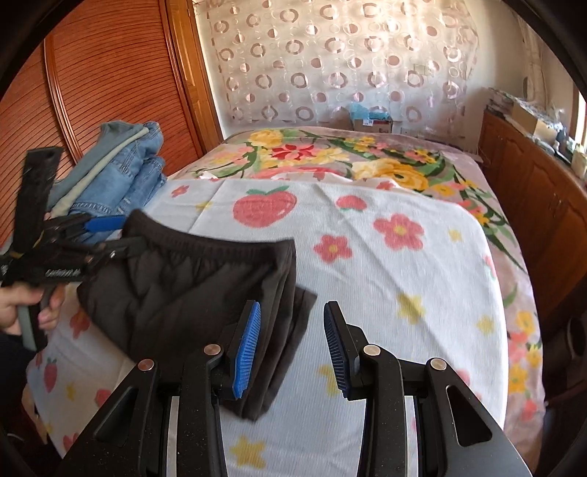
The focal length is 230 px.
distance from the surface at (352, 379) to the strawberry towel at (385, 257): 15 cm.
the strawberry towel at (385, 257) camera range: 20 cm.
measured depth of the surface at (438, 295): 16 cm.
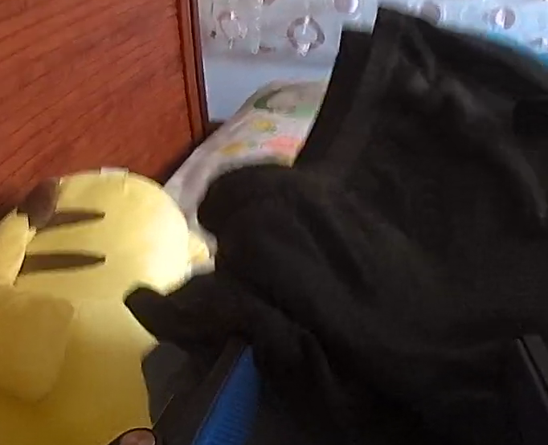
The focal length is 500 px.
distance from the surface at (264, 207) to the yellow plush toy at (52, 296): 34 cm.
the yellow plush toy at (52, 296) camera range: 40 cm.
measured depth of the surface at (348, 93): 21 cm.
